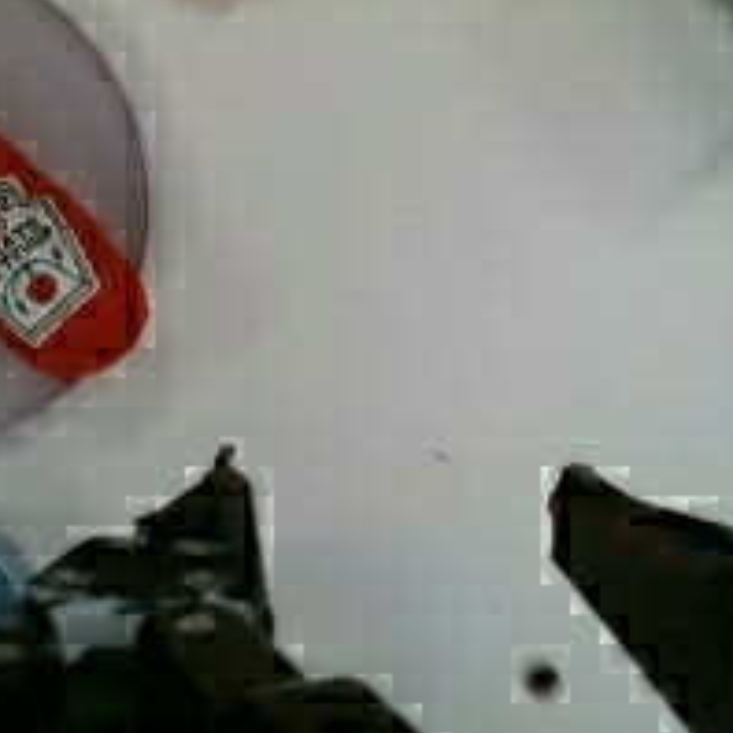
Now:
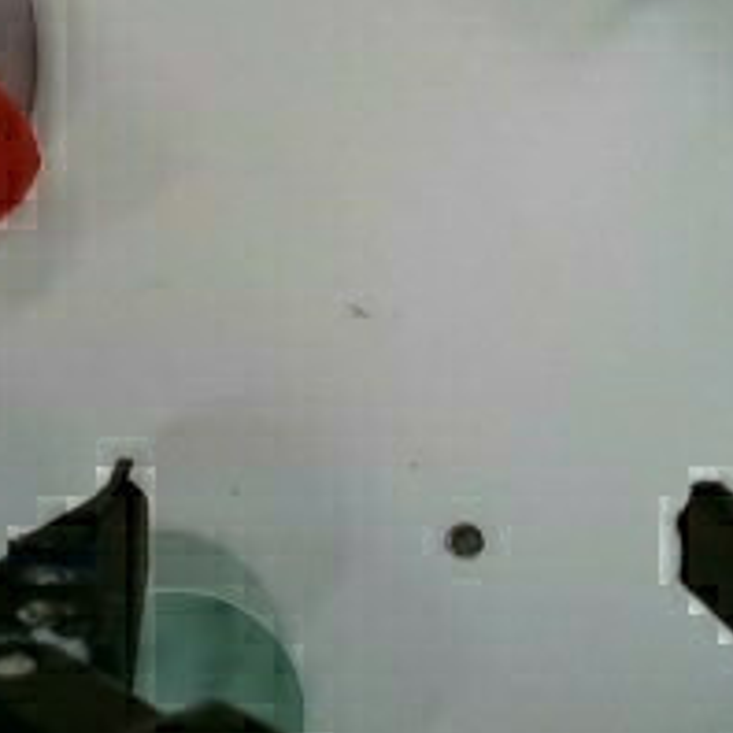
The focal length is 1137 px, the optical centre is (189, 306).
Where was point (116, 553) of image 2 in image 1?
on the gripper
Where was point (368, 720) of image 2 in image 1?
hidden
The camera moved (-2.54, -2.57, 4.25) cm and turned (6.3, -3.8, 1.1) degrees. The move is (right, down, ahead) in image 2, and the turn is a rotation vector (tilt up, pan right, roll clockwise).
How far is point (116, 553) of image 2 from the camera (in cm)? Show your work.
Same point in image 1: it moves with the camera, so can't triangulate
Estimated depth: about 12.9 cm
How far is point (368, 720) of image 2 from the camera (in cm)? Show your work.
Same point in image 1: hidden, so can't triangulate
Estimated depth: about 50.6 cm
